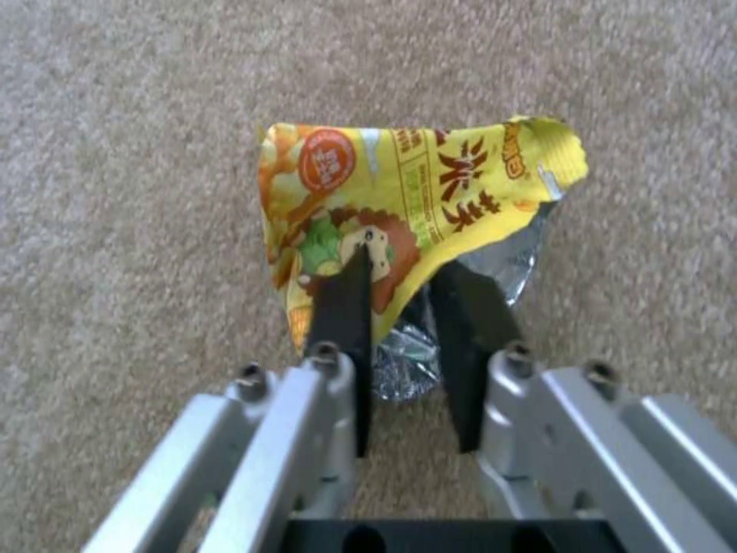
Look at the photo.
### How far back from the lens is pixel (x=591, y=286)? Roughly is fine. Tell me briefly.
It's about 133 millimetres away.

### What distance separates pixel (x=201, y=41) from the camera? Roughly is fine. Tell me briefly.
Approximately 180 millimetres.

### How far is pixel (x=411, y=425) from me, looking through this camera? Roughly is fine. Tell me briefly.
The depth is 132 millimetres.

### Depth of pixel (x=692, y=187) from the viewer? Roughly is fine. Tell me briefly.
136 millimetres, roughly.

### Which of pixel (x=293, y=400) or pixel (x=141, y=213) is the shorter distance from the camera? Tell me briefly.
I'd say pixel (x=293, y=400).

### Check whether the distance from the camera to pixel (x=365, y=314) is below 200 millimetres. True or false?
true

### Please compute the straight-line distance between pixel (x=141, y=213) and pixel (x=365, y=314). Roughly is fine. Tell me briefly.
About 117 millimetres.

